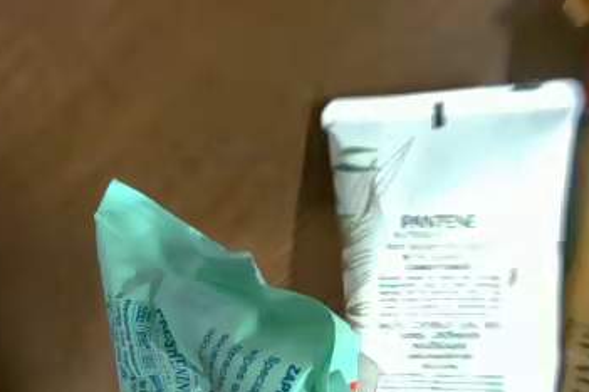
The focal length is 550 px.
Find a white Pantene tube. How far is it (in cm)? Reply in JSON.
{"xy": [455, 288], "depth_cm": 16.8}
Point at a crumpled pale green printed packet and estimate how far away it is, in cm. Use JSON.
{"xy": [212, 345], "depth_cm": 8.9}
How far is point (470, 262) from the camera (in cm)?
16.6
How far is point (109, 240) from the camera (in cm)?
11.4
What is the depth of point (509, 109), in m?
0.165
